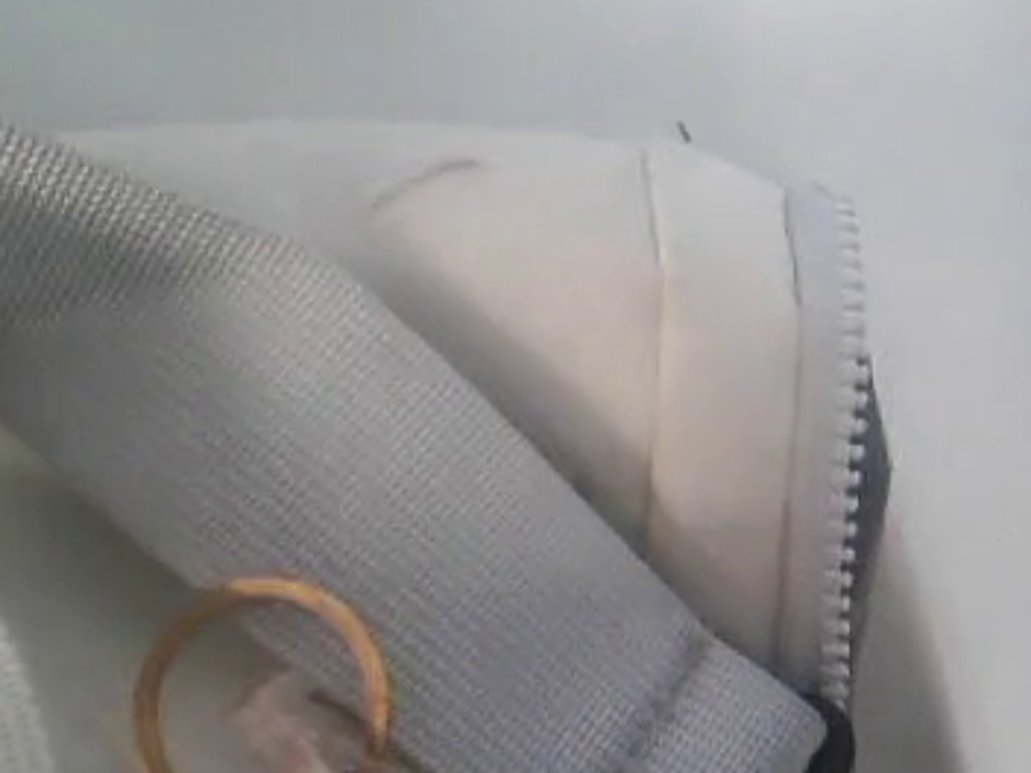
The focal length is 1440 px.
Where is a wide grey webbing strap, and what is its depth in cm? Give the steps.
Pixel: (215, 382)
Opposite edges: (162, 556), (367, 293)
Size in the image = sqrt((367 - 162)^2 + (556 - 293)^2) = 333 px
True size ≈ 4.1 cm
Distance = focal length * true size / size in the image = 1440 * 4.1 / 333 = 17.7 cm
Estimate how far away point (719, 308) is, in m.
0.189
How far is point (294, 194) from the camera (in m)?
0.181
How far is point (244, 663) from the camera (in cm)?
18.8
